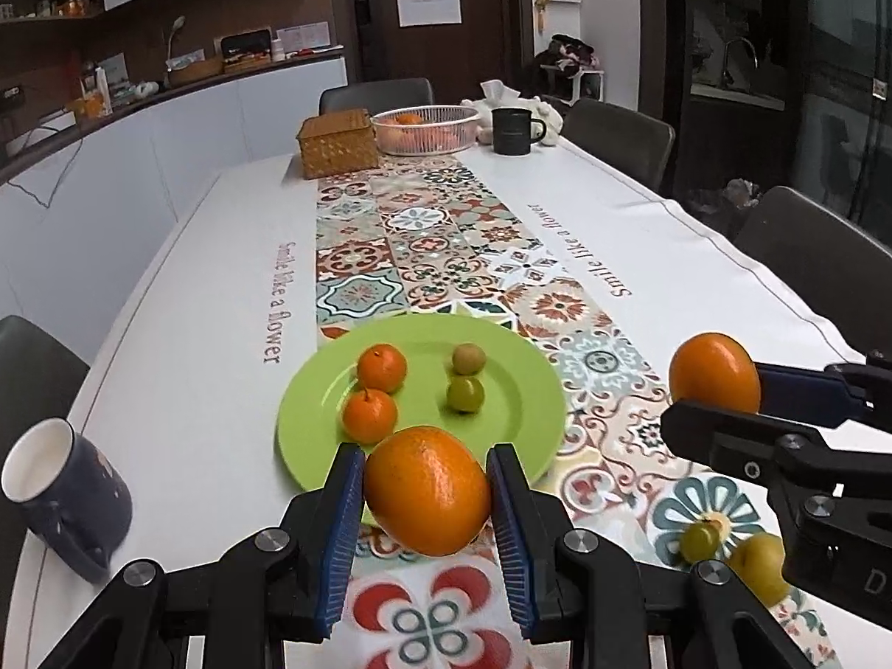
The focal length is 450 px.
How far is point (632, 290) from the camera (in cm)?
47.3
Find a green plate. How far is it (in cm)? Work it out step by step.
Pixel: (523, 411)
Edge pixels: (280, 404), (563, 394)
Size in pixels = √((563 − 280)² + (404 − 394)²) = 283 px
True size ≈ 22.2 cm
Distance from the camera = focal length × true size ÷ size in pixels = 450 × 22.2 ÷ 283 = 35.3 cm
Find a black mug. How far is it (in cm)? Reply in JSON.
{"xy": [514, 137], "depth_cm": 88.2}
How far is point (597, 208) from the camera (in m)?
0.664
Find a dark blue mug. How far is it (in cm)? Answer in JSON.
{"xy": [63, 484], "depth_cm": 21.8}
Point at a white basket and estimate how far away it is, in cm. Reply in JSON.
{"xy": [444, 127], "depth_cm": 88.8}
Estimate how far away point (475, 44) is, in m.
2.064
